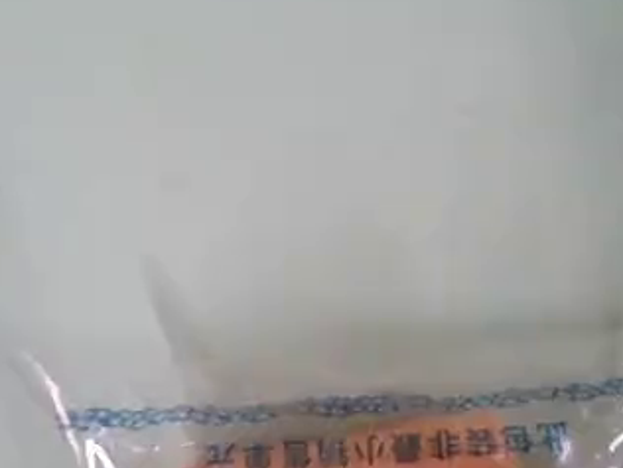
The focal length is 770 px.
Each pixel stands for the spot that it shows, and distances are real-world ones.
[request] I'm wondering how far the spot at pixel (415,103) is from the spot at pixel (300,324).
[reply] about 53 mm
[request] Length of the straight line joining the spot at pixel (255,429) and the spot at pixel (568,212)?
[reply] about 82 mm
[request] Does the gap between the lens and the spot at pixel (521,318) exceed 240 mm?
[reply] no
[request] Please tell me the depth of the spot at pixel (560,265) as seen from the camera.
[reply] about 157 mm
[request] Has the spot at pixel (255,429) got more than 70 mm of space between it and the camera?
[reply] yes
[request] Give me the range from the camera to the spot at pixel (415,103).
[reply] about 163 mm
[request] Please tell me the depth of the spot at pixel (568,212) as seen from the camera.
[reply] about 157 mm
